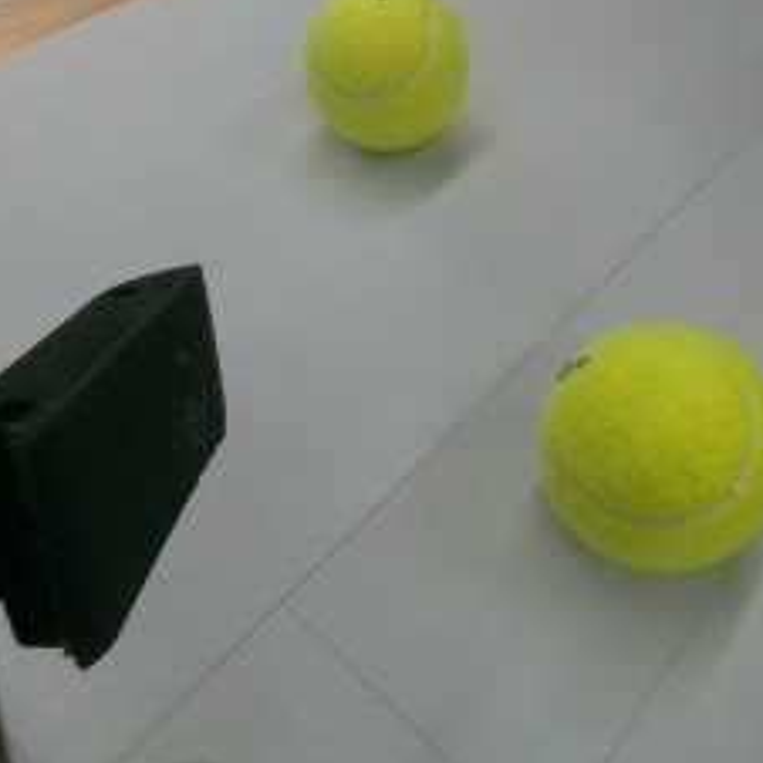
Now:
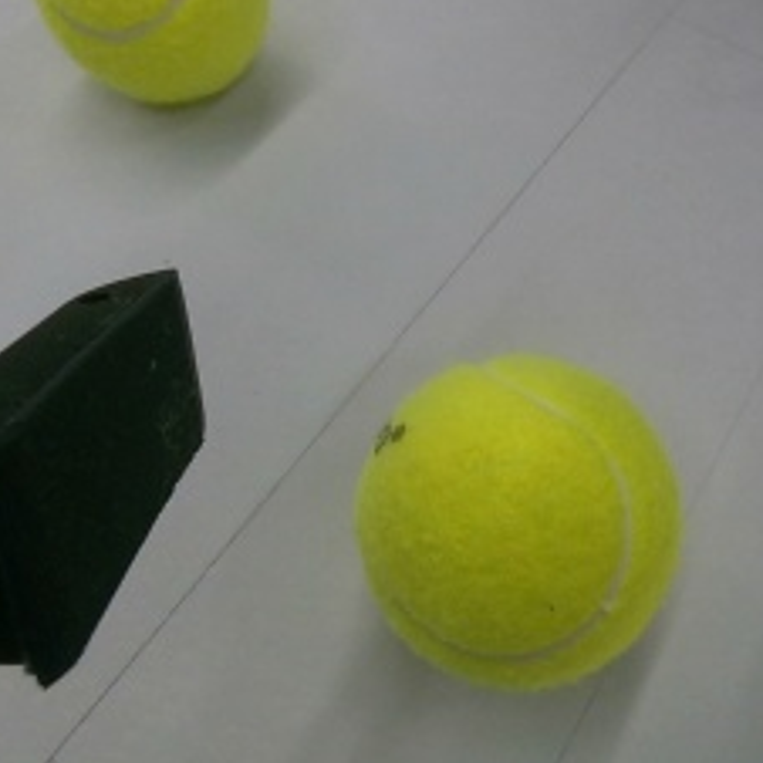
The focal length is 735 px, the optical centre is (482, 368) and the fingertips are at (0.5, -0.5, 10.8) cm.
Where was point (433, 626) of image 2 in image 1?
[603, 494]
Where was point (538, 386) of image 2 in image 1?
[690, 335]
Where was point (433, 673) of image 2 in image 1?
[588, 553]
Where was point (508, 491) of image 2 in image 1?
[669, 393]
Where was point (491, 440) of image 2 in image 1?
[656, 361]
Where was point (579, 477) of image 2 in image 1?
[720, 389]
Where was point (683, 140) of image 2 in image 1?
out of view
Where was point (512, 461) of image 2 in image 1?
[672, 374]
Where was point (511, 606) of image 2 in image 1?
[668, 474]
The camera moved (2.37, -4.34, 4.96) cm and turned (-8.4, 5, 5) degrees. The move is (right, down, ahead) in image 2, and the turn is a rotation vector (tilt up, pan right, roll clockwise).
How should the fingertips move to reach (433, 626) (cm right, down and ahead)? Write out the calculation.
Same point in image 1: (603, 494)
Lens distortion: small
With the camera's turn undone = (603, 494) rotated by (8.4, -5, -5) degrees = (542, 376)
Disparity in y = 376 - 626 = -250 px
Pixels from centre = 376 - 368 = 8 px
Depth = (focal length * move down - pixels from centre * move ahead) / disparity = (735 * (-4.34) - 8 * 4.96) / (-250) = (-3189.9 - 39.68) / (-250) = -3229.58 / (-250) = 12.9 cm
Right of the camera = (x - centre x) * depth / focal length = (433 - 482) * 12.9 / 735 = -0.9 cm
Down from the camera = (y - centre y) * depth / focal length = (626 - 368) * 12.9 / 735 = 4.5 cm
Offset = (right, down, depth) - fingertips = (-0.9, 4.5, 12.9) - (0.5, -0.5, 10.8) = (-1.4, 5.0, 2.1) cm
Between the fingers? no
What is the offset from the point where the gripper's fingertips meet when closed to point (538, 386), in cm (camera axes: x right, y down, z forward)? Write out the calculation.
Same point in image 1: (690, 335)
Lens distortion: small
With the camera's turn undone = (690, 335) rotated by (8.4, -5, -5) degrees = (617, 212)
Disparity in y = 212 - 386 = -174 px
Pixels from centre = 212 - 368 = -156 px
Depth = (focal length * move down - pixels from centre * move ahead) / disparity = (735 * (-4.34) - (-156) * 4.96) / (-174) = (-3189.9 - (-773.76)) / (-174) = -2416.14 / (-174) = 13.9 cm
Right of the camera = (x - centre x) * depth / focal length = (538 - 482) * 13.9 / 735 = 1.1 cm
Down from the camera = (y - centre y) * depth / focal length = (386 - 368) * 13.9 / 735 = 0.3 cm
Offset = (right, down, depth) - fingertips = (1.1, 0.3, 13.9) - (0.5, -0.5, 10.8) = (0.6, 0.8, 3.1) cm
Between the fingers? no
